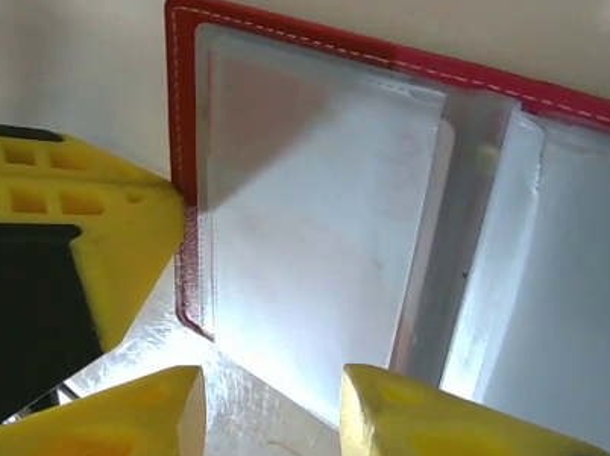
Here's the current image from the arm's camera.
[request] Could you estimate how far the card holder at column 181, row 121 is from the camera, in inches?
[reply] The card holder at column 181, row 121 sits about 5.8 in away.
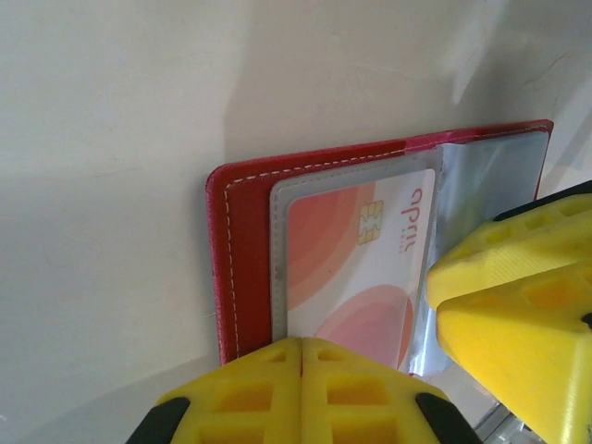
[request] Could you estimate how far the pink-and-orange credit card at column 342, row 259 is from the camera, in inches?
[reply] The pink-and-orange credit card at column 342, row 259 sits about 3.8 in away.
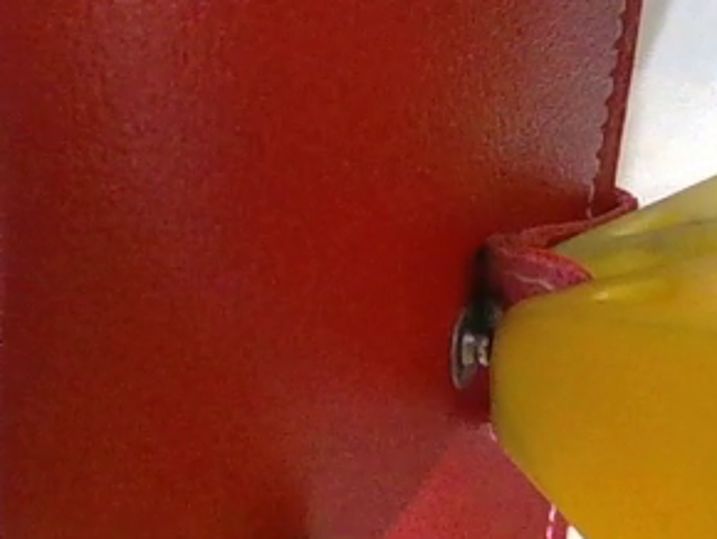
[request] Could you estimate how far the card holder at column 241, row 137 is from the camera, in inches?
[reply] The card holder at column 241, row 137 sits about 2.7 in away.
